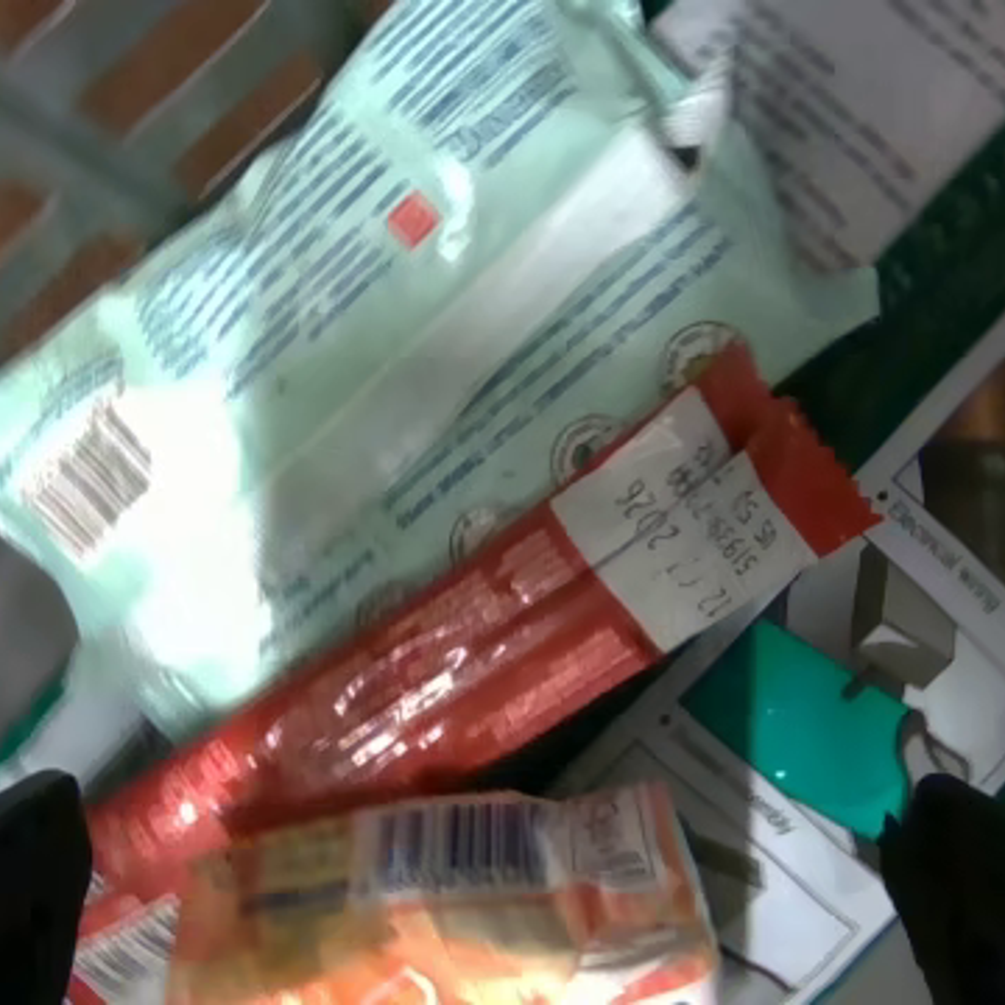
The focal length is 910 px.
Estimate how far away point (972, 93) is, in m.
0.136
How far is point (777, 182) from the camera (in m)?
0.137
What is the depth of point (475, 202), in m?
0.120
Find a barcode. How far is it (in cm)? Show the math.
Position in the image: (90, 484)
Endpoints: (62, 451), (124, 511)
Apparent span = sqrt((124 - 62)^2 + (511 - 451)^2) = 86 px
Real span ≈ 1.2 cm
Depth = focal length * real span / apparent span = 910 * 1.2 / 86 = 12.7 cm
